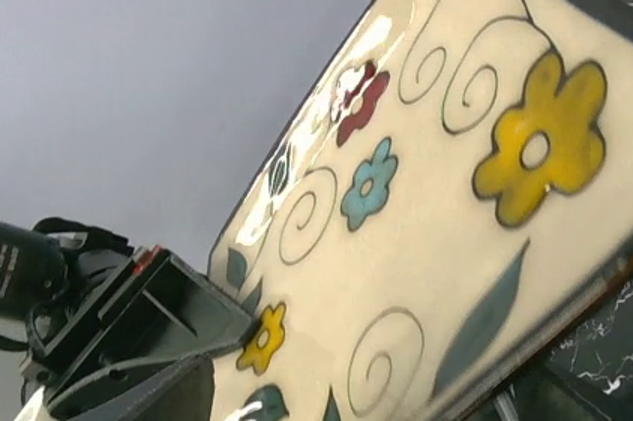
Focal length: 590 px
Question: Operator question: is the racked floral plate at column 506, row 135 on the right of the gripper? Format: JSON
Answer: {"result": true}

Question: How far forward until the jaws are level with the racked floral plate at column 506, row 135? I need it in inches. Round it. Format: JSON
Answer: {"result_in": 2}

